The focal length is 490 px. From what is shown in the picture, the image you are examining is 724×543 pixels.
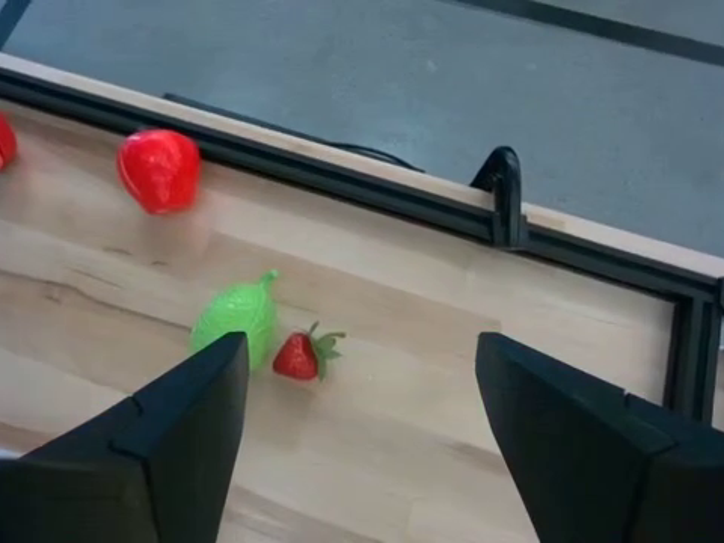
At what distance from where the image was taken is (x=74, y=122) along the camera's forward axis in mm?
389

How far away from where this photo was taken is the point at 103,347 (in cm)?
33.9

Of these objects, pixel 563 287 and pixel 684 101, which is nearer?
pixel 563 287

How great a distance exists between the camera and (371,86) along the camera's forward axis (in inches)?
54.34

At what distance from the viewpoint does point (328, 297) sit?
35.9 centimetres

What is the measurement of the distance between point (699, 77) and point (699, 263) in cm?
143.0

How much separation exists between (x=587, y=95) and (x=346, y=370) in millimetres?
1375

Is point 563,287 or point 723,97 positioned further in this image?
point 723,97

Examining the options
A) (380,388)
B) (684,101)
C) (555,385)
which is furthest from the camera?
(684,101)

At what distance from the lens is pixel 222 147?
0.375 meters

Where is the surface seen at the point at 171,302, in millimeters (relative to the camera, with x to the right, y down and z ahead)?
(-140, 23, 351)

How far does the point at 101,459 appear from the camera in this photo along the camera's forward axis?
5.4 cm

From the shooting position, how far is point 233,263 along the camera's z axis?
362mm

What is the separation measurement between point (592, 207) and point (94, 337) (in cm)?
127.1

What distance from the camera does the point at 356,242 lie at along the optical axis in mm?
372

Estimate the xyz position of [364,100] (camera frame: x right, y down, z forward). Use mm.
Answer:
(4, -475, 1365)

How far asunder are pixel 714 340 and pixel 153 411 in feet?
1.253
